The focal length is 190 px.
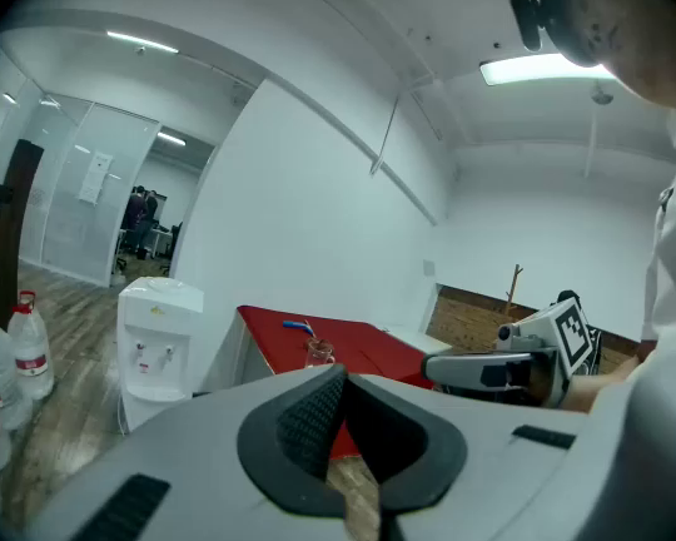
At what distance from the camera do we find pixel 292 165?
1.115m

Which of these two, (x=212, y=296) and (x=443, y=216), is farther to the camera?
(x=443, y=216)

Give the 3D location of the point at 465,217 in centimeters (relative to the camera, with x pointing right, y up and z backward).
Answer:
(173.9, 76.4, -228.1)

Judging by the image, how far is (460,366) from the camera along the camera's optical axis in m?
0.134

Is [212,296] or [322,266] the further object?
[322,266]

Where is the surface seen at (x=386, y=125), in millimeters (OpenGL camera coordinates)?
(424, 1325, -1481)

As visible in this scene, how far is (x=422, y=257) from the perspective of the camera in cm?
225.3

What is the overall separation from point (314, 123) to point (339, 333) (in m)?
1.435

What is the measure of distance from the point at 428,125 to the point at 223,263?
101.58 inches

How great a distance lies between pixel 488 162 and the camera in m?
2.076

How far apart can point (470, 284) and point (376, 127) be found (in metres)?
2.014

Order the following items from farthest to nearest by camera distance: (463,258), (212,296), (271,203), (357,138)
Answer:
(463,258)
(357,138)
(271,203)
(212,296)

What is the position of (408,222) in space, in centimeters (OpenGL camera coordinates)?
(75.7, 52.9, -194.6)

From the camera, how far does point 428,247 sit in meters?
2.307

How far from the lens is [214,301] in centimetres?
96.9

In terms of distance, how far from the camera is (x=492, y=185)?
2095 millimetres

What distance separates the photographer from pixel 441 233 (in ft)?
7.915

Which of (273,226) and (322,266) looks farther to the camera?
(322,266)

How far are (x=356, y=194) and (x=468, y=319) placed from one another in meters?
2.020

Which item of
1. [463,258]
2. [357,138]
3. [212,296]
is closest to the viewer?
[212,296]

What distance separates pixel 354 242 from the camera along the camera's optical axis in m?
1.535

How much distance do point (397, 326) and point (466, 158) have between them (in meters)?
2.588

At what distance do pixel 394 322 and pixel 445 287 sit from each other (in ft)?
3.064
